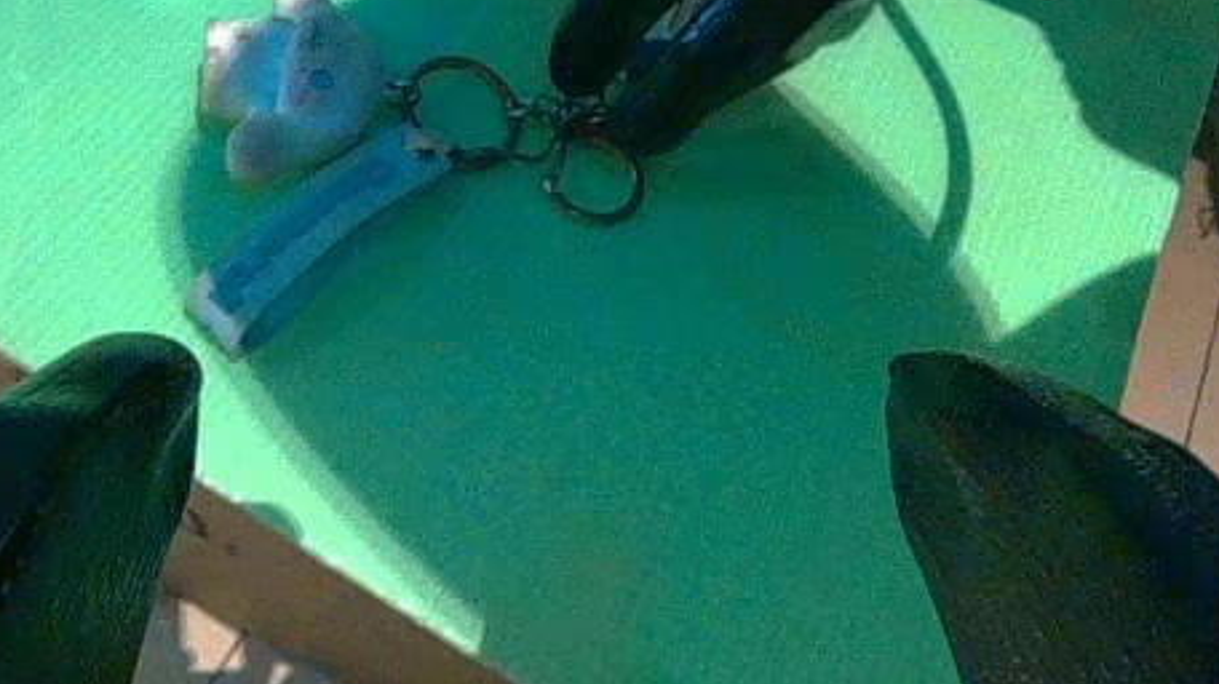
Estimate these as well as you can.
How wide does the small pale plush figure charm measure (m)? Return JSON.
Answer:
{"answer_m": 0.035}
How far off is the small pale plush figure charm from whoever took this picture (m)? Return JSON.
Answer:
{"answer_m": 0.215}
